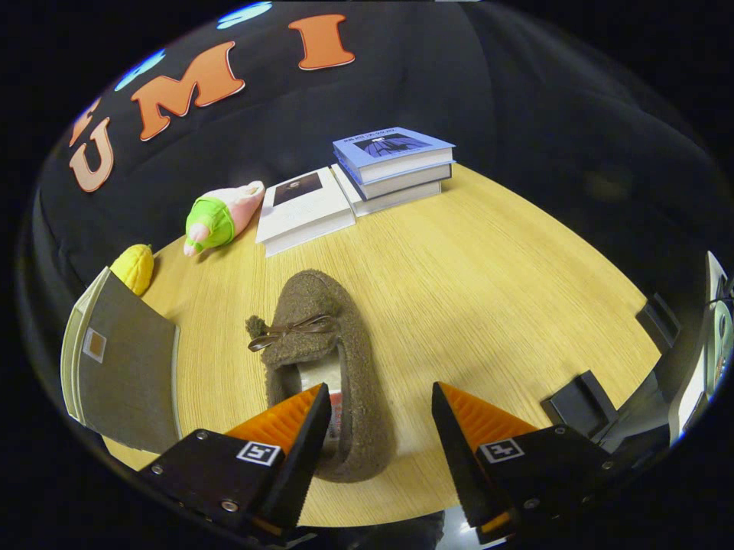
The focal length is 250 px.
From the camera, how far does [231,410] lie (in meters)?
0.209

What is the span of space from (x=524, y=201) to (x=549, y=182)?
496 millimetres

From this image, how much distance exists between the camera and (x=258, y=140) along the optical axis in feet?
1.869

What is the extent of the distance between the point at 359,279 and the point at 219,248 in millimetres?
359

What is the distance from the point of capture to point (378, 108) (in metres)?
0.590

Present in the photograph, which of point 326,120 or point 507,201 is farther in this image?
point 326,120

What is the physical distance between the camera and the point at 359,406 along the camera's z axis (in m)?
0.136

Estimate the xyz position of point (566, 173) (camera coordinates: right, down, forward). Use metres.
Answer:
(0.633, -0.391, 0.547)

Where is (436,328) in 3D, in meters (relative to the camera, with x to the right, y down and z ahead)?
(0.067, 0.059, 0.229)

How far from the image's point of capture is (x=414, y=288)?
27.2 cm

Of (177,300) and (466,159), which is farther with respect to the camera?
(466,159)

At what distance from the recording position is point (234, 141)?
0.544 meters

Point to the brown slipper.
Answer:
[325, 360]

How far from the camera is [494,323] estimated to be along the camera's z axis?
216mm

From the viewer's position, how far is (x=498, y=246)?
289 mm

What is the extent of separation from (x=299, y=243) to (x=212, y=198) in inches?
8.41

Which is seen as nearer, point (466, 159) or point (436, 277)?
point (436, 277)

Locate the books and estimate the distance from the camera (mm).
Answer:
[391, 163], 337 mm

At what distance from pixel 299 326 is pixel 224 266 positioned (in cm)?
32.9
